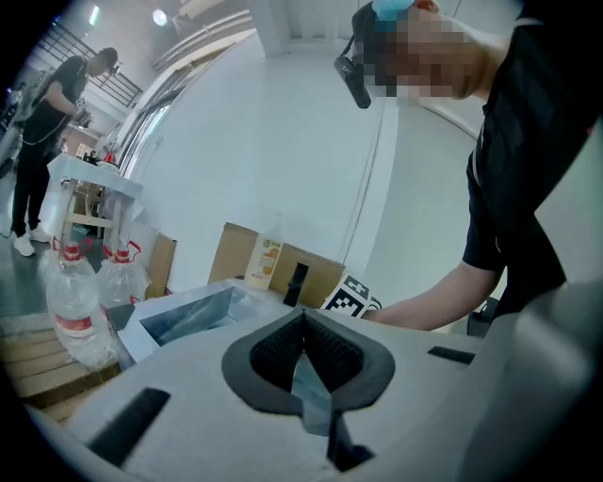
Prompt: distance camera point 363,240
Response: 57.7 cm

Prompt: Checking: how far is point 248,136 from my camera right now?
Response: 74.2 cm

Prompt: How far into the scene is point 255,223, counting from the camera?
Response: 67.5 cm

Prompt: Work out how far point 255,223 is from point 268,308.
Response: 40.0 cm

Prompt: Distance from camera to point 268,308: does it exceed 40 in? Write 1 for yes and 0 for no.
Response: 0

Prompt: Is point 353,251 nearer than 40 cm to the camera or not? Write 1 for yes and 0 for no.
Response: 0

